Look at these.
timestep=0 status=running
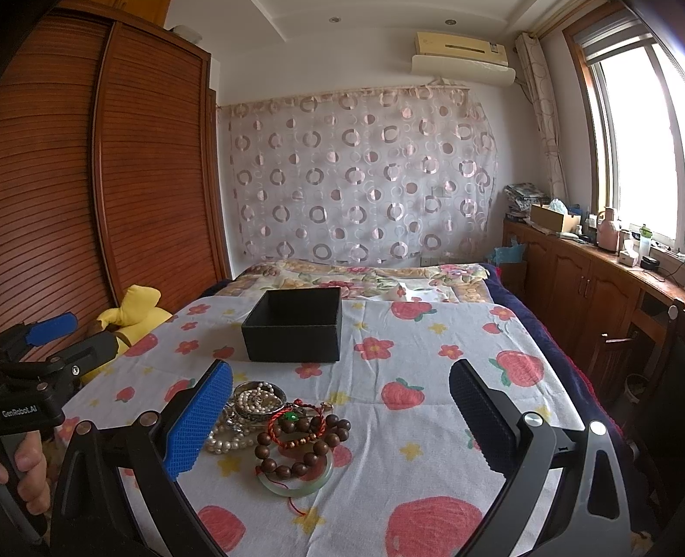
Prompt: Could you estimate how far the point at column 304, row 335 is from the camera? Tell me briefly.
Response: It's about 0.33m away.

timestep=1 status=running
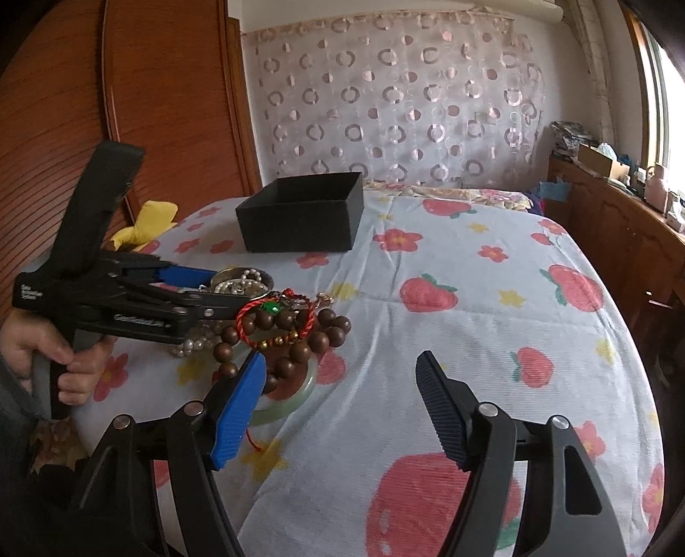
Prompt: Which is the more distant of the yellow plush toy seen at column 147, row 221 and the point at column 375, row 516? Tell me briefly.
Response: The yellow plush toy seen at column 147, row 221 is the more distant one.

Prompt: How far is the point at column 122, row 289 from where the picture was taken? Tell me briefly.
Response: 0.11m or so.

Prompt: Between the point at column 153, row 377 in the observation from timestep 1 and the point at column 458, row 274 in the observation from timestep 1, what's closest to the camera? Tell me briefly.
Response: That would be the point at column 153, row 377 in the observation from timestep 1.

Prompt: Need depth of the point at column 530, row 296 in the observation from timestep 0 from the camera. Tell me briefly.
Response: The camera is 1.55m from the point at column 530, row 296 in the observation from timestep 0.

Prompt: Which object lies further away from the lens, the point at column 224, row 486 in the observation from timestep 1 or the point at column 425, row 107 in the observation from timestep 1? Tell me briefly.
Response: The more distant is the point at column 425, row 107 in the observation from timestep 1.

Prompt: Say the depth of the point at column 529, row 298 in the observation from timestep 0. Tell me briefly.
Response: Roughly 1.56m.

